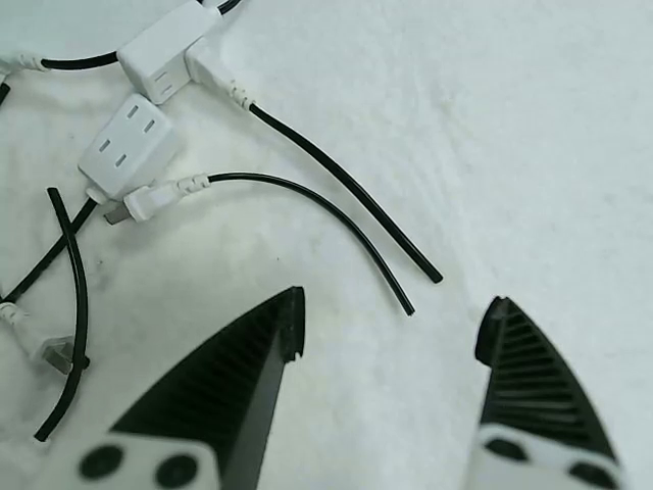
Judging from the image, the socket block at pixel <128, 143> is about 5 cm long.
As far as I can tell, the socket block at pixel <128, 143> is 22 cm from the camera.
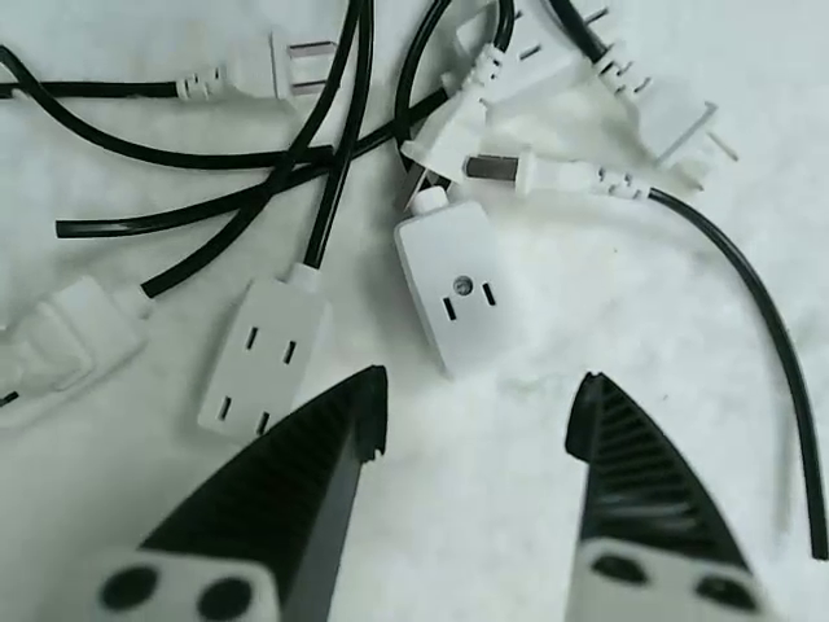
Judging from the image, the strip at pixel <261, 355> is about 5 cm long.
As far as I can tell, the strip at pixel <261, 355> is 17 cm from the camera.
